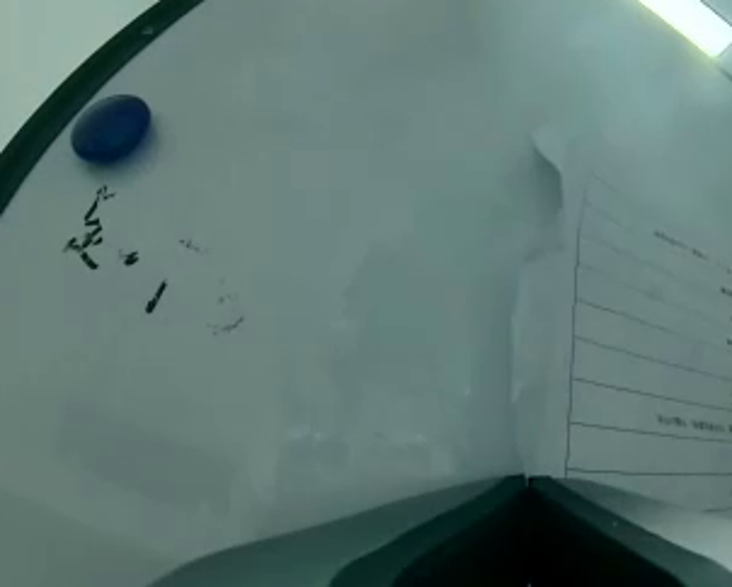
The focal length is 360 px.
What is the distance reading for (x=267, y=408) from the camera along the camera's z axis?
0.109m

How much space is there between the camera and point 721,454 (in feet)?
0.336

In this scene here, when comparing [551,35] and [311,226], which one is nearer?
[311,226]

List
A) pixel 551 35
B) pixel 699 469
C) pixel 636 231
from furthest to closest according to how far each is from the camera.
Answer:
pixel 551 35 > pixel 636 231 > pixel 699 469

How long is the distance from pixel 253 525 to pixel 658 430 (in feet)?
0.474

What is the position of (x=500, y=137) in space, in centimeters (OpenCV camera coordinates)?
(6.0, -7.7, 16.2)

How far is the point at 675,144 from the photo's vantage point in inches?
7.62

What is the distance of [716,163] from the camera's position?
19.9 cm

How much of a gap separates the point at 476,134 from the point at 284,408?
139mm

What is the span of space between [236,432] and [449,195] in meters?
0.111

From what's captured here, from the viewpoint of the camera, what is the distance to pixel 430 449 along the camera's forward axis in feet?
0.346

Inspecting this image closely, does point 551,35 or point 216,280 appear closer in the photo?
point 216,280

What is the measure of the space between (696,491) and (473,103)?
215 mm

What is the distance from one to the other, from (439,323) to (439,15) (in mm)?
203

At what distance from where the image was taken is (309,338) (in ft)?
0.386

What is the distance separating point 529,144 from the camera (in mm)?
163

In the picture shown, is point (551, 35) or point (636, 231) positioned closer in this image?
point (636, 231)

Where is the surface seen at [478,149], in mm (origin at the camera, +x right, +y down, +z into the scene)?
(47, -66, 157)

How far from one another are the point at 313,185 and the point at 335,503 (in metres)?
0.105

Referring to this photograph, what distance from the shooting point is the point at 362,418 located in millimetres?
109

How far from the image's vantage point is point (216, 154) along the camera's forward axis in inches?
5.61

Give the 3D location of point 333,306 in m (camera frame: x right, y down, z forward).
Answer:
(-0.010, 0.004, 0.122)

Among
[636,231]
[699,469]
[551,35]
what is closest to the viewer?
[699,469]
